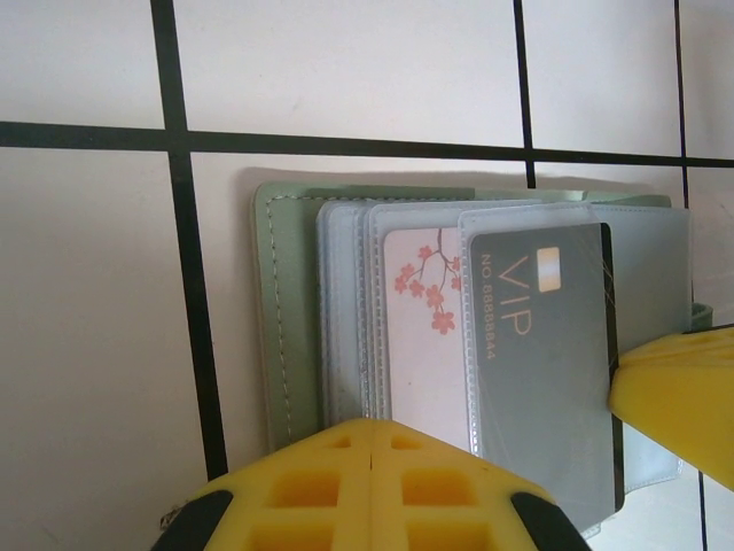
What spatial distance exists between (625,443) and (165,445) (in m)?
0.128

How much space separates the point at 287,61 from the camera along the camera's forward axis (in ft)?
0.311

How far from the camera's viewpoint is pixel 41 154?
73 mm

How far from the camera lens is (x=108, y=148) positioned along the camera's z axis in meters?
0.078

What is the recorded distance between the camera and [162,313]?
82 mm

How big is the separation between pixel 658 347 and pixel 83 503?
0.150 m

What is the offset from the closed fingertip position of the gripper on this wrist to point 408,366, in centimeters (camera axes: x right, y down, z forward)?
(0.8, -1.6, 0.1)

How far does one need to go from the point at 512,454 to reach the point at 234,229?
0.274 feet

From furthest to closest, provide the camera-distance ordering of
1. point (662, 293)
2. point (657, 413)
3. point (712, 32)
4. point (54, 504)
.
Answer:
point (712, 32), point (662, 293), point (657, 413), point (54, 504)

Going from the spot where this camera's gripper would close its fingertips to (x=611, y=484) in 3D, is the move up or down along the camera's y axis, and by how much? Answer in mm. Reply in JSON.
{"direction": "down", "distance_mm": 26}

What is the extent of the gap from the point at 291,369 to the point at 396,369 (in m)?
0.021

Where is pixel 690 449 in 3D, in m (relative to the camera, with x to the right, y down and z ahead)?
(0.083, 0.043, 0.114)

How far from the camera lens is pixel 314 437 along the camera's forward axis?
8.2cm

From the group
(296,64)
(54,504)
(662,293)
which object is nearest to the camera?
(54,504)

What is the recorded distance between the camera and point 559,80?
14.3 cm

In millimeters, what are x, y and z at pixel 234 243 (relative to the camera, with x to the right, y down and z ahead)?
(-26, -7, 89)

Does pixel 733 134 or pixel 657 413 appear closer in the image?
pixel 657 413

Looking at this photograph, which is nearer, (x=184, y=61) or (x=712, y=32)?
(x=184, y=61)

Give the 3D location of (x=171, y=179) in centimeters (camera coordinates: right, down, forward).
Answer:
(-3.6, -1.8, 8.3)

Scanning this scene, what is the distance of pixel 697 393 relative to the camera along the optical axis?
11.3 centimetres

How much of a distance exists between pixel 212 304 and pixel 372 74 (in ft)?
0.210

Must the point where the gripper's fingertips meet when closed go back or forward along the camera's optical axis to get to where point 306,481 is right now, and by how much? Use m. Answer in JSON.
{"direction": "back", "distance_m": 0.021}

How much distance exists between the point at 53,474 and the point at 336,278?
0.058m

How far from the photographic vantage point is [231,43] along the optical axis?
8.8 centimetres

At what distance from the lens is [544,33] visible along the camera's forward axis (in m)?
0.139

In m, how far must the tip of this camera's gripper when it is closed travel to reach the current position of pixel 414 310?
0.029

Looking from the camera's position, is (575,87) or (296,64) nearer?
(296,64)
